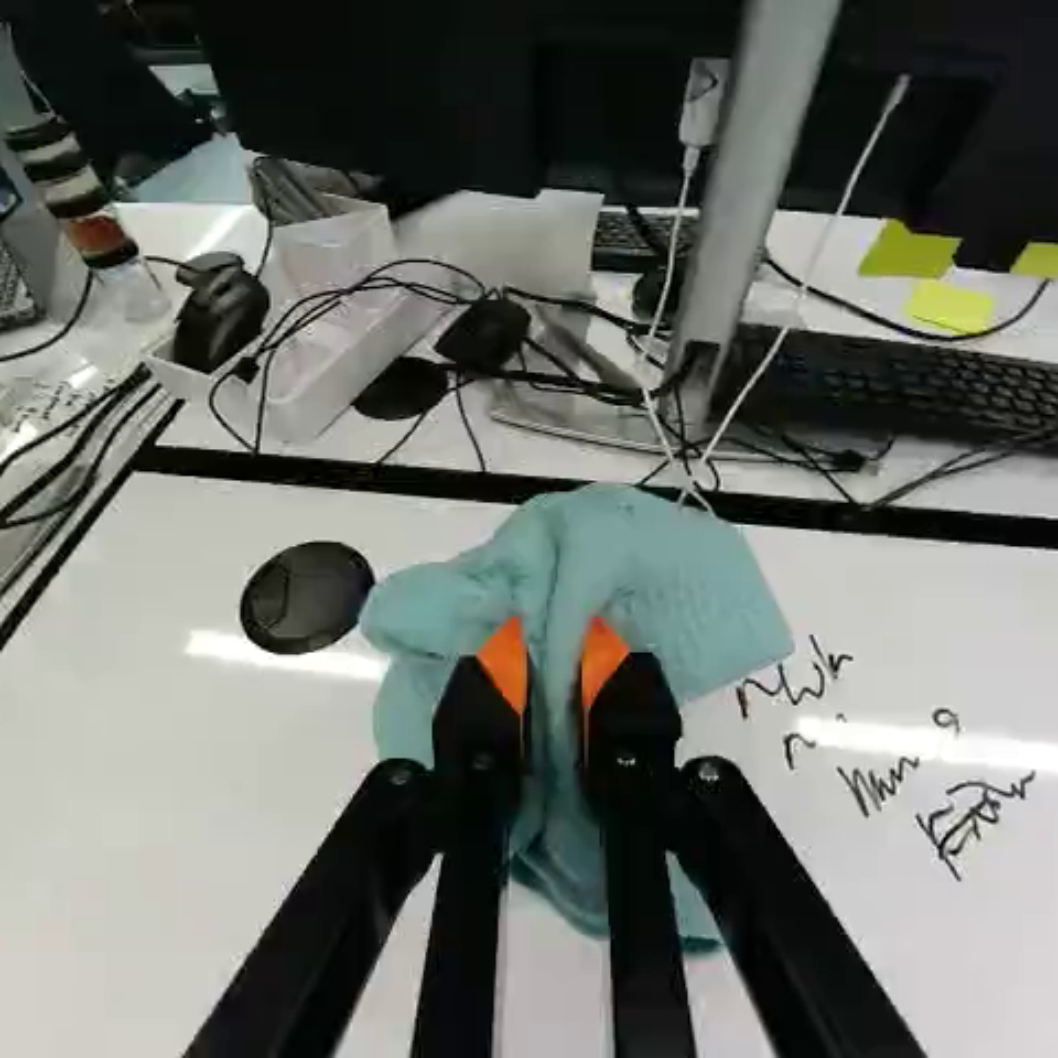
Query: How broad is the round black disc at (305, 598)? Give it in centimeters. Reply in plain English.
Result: I'd say 8.8 cm.
